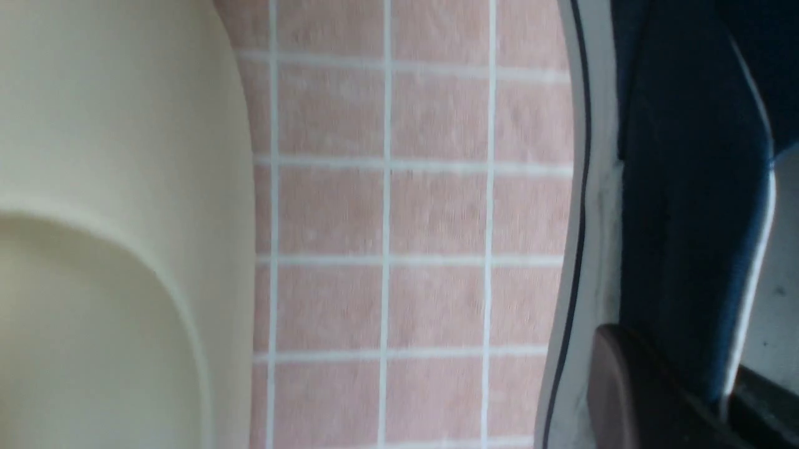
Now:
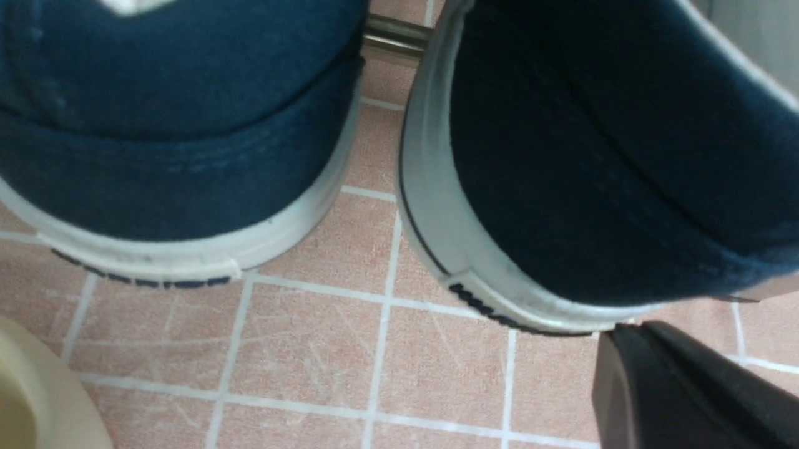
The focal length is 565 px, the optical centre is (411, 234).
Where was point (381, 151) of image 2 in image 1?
out of view
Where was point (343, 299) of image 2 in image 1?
out of view
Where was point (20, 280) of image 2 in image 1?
out of view
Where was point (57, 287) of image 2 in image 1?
out of view
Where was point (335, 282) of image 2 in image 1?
out of view
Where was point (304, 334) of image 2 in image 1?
out of view
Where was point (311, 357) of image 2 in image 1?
out of view
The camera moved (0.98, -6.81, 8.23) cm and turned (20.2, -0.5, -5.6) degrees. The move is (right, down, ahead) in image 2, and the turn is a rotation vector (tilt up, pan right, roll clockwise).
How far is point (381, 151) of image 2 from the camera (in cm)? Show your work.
In image 1: out of view, so can't triangulate
Depth by eye: about 21.9 cm
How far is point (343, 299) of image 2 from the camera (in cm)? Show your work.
In image 1: out of view, so can't triangulate
Depth by eye: about 19.8 cm
